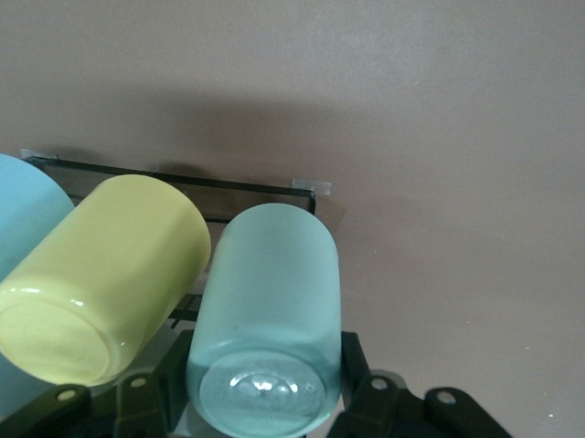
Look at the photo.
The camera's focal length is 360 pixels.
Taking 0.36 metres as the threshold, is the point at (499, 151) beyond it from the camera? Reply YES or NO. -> NO.
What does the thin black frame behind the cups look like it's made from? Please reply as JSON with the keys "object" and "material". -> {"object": "thin black frame", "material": "metal wire, apparently coated or painted black"}
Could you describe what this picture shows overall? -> Several pastel cups in blue, yellow and mint green lie at an angle with their bases toward the camera, next to a thin black wire frame. Black gripper parts with visible screws reach in from the bottom edge. Behind everything is a plain, greyish-beige surface with soft shadows on it.
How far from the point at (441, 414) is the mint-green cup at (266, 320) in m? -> Approx. 0.061 metres.
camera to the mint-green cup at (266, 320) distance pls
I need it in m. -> Approx. 0.125 metres.
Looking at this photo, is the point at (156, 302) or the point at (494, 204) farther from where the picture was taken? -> The point at (494, 204).
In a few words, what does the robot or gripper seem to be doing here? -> Handling a cup at a rack
